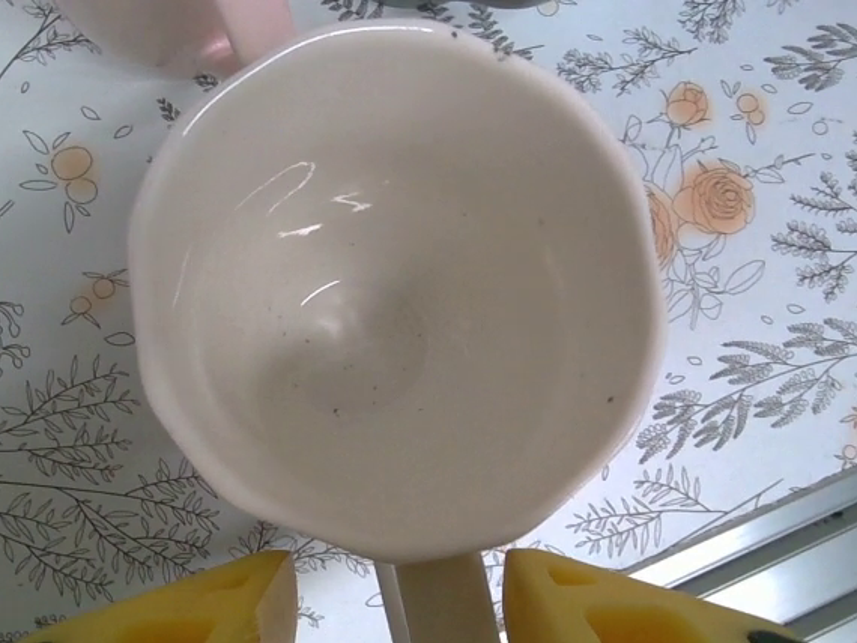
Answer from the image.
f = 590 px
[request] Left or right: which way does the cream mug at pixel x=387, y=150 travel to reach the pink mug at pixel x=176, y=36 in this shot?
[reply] left
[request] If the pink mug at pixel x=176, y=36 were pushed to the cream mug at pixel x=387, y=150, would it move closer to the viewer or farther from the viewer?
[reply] closer
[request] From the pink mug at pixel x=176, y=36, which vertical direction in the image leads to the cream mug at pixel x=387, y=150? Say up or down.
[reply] down
